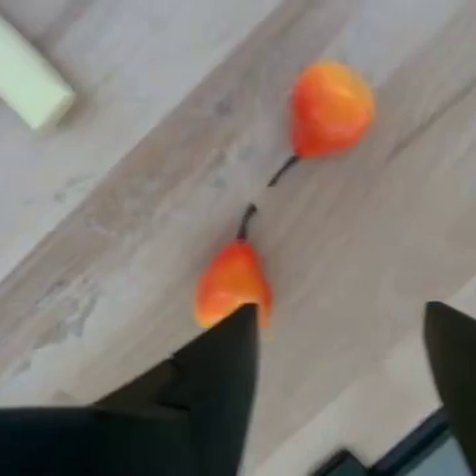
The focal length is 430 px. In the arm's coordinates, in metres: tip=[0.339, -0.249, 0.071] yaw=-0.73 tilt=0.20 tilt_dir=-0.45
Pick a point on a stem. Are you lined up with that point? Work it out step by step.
Stem: pixel (250, 212)
Going straight down, the gripper lands at: (292, 239)
Offset right in the image ~ -0.017 m
Offset up in the image ~ 0.012 m
Image right, in the arm's axes = (cos(yaw), sin(yaw)) = (cos(-0.73), sin(-0.73)) = (0.745, -0.667)
Image up, in the arm's axes = (-sin(yaw), cos(yaw)) = (0.667, 0.745)
Move = offset right * image right + offset up * image up = -0.017 * (0.745, -0.667) + 0.012 * (0.667, 0.745) = (-0.005, 0.020) m
Goal = tip + move = (0.339, -0.249) + (-0.005, 0.020) = (0.334, -0.229) m
Distance to move = sqrt((-0.005)**2 + 0.020**2) = 0.021 m
Lined up (within 0.02 m)? 0.021 >= 0.02, so no
